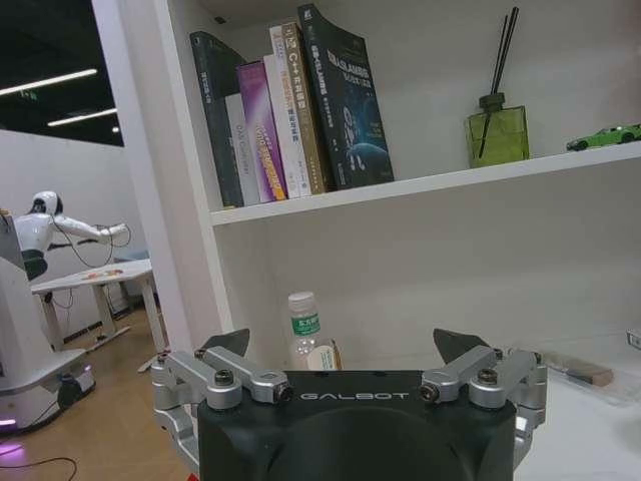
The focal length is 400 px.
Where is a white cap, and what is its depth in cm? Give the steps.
Position in the image: (301, 301)
Edges: (288, 302), (314, 302)
Size in pixels = 314 - 288 = 26 px
Actual size: about 3.9 cm
Depth = focal length * actual size / size in pixels = 400 * 3.9 / 26 = 60.0 cm
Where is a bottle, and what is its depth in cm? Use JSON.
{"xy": [312, 353], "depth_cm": 57.2}
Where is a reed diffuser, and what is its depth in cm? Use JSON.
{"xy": [497, 130], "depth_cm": 66.9}
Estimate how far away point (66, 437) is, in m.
2.214
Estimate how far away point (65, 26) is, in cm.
485.0
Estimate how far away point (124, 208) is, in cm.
520.8
